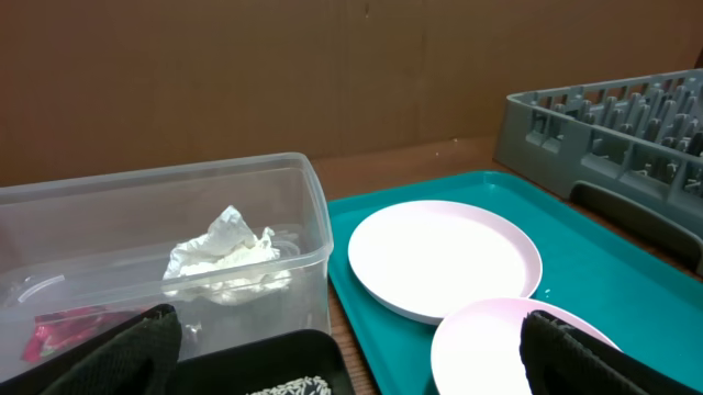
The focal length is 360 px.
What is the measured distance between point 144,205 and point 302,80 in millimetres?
303

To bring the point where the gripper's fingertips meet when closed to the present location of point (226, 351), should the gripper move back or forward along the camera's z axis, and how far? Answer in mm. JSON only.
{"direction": "forward", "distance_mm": 139}

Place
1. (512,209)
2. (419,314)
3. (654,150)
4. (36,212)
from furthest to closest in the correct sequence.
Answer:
(512,209), (654,150), (36,212), (419,314)

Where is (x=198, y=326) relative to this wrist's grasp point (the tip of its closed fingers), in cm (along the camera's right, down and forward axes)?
(-9.7, 4.7, 12.9)

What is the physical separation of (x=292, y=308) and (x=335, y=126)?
1.355 feet

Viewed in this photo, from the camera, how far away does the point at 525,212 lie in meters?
0.443

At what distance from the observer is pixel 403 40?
56.8 centimetres

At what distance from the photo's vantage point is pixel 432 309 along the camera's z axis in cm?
30.8

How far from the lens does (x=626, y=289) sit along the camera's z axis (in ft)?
1.069

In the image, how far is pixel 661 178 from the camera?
37.5cm

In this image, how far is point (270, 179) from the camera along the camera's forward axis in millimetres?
371

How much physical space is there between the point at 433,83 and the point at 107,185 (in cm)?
50.4

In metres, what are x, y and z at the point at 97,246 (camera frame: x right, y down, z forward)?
(-0.265, 0.049, 0.366)

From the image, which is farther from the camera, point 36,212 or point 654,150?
point 654,150

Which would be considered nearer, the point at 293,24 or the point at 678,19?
the point at 293,24

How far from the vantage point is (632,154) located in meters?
0.394

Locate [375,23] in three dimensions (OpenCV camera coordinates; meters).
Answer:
(0.034, -0.269, 0.544)

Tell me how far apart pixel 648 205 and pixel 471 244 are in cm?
19.7

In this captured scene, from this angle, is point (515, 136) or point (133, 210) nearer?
point (133, 210)

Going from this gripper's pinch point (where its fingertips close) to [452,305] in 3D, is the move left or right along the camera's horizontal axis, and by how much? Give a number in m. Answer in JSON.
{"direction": "right", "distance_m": 0.088}

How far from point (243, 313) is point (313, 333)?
0.049 m

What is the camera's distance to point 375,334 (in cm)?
29.4

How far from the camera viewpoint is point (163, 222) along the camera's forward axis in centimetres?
37.1

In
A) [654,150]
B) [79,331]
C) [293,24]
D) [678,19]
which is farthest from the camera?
[678,19]

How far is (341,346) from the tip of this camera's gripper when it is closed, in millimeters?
210

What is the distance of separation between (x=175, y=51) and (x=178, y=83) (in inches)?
1.74

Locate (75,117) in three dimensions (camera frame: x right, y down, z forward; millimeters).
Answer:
(-385, -113, 490)
